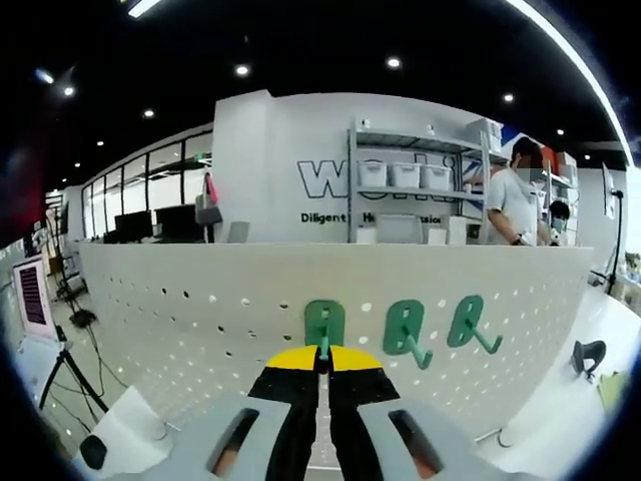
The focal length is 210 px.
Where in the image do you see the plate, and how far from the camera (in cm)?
[200, 311], 13.3 cm

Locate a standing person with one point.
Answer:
(516, 205)

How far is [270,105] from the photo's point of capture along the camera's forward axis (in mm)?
2153

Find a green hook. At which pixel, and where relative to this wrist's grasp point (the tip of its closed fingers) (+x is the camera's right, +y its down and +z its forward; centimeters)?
(324, 326), offset (-1.1, -0.6, 0.0)

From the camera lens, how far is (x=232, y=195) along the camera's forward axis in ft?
7.347

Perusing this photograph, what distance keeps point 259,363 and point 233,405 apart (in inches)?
4.02

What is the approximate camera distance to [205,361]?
14.7 cm

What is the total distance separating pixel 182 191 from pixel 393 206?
3.327 meters

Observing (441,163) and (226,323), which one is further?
(441,163)

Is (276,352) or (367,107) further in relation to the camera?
(367,107)

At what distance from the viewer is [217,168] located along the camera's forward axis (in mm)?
2181

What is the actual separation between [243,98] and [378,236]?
2.303 meters

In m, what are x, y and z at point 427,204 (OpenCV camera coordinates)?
(1.291, -0.539, 2.387)

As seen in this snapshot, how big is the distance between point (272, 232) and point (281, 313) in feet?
8.218

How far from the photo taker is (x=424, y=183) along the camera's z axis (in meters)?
1.847

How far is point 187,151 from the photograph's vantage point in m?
2.825

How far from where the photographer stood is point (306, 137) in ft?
7.558

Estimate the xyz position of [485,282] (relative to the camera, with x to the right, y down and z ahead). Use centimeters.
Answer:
(11.2, 2.4, 11.5)

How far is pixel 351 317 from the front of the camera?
0.125 metres

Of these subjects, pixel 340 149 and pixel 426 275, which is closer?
pixel 426 275
